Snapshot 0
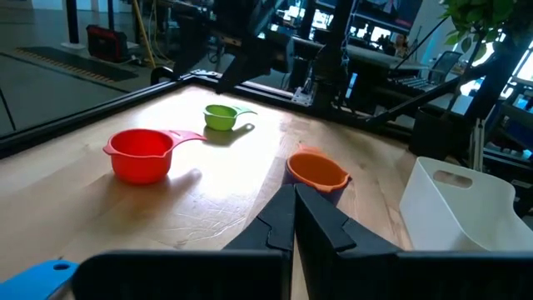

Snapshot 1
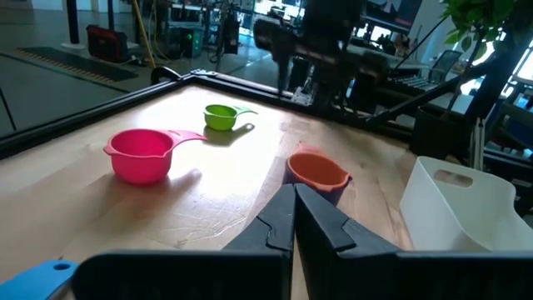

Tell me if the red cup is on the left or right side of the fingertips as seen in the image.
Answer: left
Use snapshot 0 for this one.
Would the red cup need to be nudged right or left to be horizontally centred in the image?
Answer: right
